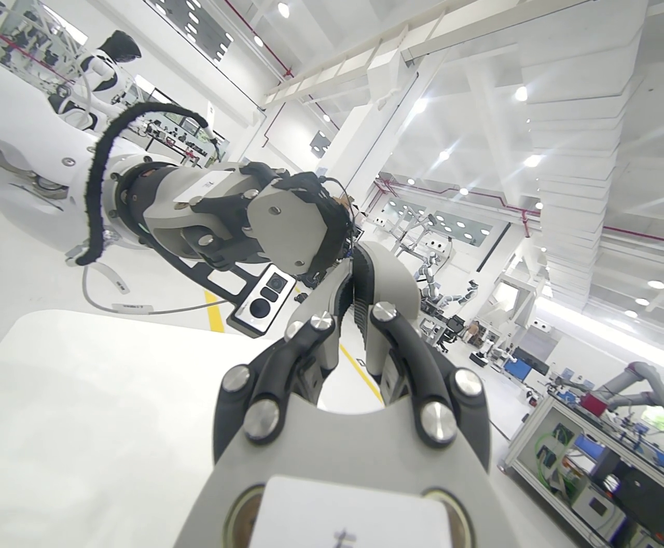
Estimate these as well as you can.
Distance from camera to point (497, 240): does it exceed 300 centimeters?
yep

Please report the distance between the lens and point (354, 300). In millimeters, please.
That's 116 millimeters.

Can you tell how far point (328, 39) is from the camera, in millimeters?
Looks like 5820 millimeters.

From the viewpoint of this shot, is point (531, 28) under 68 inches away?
nope

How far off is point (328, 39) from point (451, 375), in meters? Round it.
It's about 7.99 meters.

